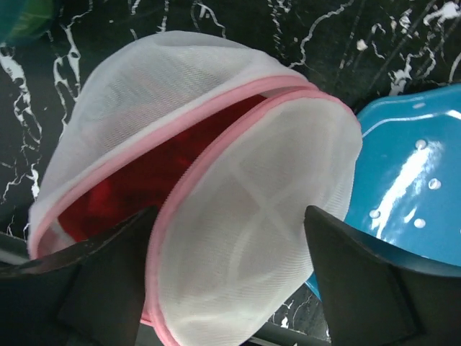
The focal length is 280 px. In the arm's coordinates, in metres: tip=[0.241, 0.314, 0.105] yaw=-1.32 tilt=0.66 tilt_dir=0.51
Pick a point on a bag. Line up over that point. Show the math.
Bag: at (225, 249)
Where the gripper would land: (230, 212)
Error right in the picture: about 0.004 m
Error up in the picture: about -0.005 m
Picture right, in the arm's axes = (cos(yaw), sin(yaw)) = (cos(-1.32), sin(-1.32)) = (0.248, -0.969)
Picture up, in the arm's axes = (-sin(yaw), cos(yaw)) = (0.969, 0.248)
Move = error right * picture right + error up * picture up = 0.004 * (0.248, -0.969) + (-0.005) * (0.969, 0.248) = (-0.004, -0.005) m
New position = tip + move = (0.241, 0.314) + (-0.004, -0.005) = (0.237, 0.309) m
Length of the move = sqrt((-0.004)^2 + (-0.005)^2) = 0.006 m
Lined up before moving (within 0.02 m)? 0.006 < 0.02, so yes
